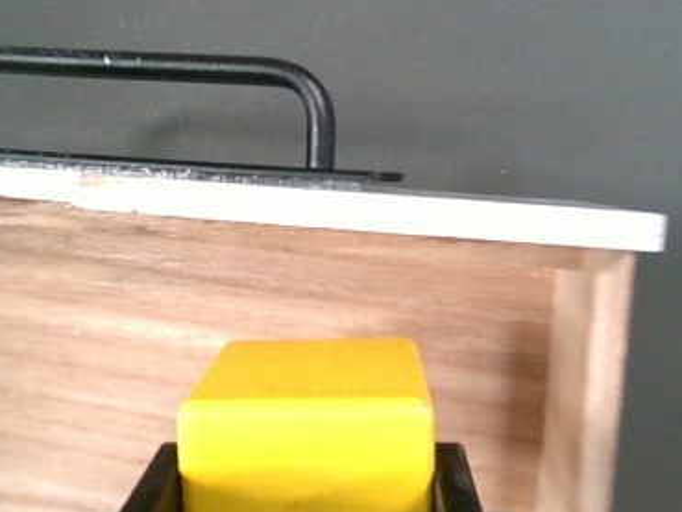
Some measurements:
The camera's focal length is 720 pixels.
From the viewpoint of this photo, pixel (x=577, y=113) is 0.33m away.
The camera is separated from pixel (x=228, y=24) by 0.34m.
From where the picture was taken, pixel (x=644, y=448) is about 0.35m away.
